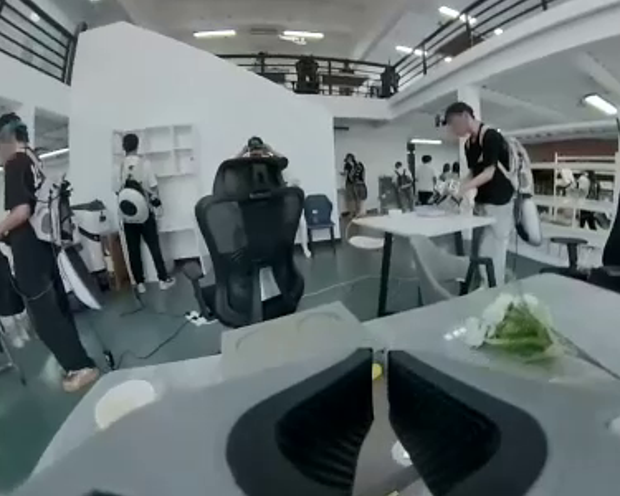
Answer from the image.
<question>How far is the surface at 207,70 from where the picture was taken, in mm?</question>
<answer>About 2952mm.</answer>
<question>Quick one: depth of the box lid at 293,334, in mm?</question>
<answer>About 436mm.</answer>
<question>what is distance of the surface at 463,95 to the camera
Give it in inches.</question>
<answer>About 109.8in.</answer>
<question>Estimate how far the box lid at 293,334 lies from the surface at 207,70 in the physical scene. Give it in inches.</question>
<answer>About 150.1in.</answer>
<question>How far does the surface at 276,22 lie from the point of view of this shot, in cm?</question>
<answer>About 595.1cm.</answer>
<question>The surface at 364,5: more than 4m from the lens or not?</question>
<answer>Yes.</answer>
